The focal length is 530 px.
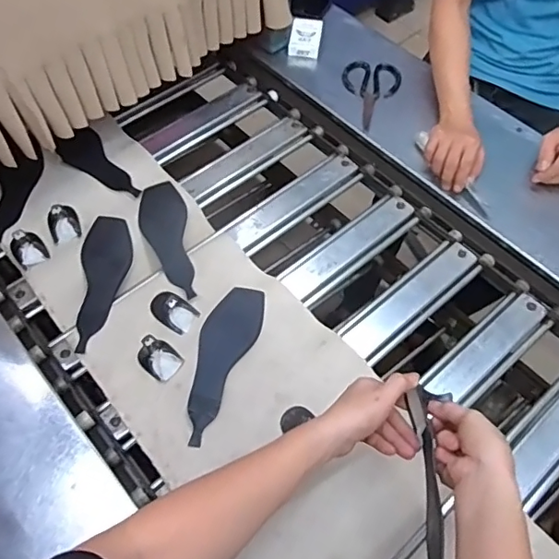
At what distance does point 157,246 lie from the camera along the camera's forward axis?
0.88 meters

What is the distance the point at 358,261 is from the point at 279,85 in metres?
0.45

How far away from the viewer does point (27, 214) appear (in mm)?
916

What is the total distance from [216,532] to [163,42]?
74.5 cm

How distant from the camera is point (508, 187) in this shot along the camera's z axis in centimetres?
91.7

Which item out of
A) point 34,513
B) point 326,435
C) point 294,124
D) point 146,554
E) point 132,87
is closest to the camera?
point 146,554

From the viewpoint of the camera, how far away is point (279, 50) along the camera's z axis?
42.54 inches

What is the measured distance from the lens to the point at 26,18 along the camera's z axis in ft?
2.31

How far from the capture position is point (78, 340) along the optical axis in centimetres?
78.7

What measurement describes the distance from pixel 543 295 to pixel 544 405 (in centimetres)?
17.9

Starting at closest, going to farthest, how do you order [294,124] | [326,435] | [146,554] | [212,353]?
[146,554] < [326,435] < [212,353] < [294,124]

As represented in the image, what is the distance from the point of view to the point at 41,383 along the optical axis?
721mm

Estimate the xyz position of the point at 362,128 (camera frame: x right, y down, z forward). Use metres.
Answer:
(0.153, -0.276, 0.977)

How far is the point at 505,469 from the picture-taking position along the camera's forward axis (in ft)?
1.61

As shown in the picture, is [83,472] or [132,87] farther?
[132,87]

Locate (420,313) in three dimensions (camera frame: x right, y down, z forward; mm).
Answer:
(216, 52, 820)

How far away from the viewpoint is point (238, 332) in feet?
2.58

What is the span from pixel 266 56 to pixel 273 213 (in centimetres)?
38.1

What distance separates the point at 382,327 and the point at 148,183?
0.48 metres

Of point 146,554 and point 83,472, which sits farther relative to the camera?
point 83,472

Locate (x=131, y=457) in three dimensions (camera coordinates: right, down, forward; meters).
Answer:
(-0.198, 0.238, 0.716)

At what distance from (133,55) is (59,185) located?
26.5 cm

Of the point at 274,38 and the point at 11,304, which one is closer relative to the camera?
the point at 11,304
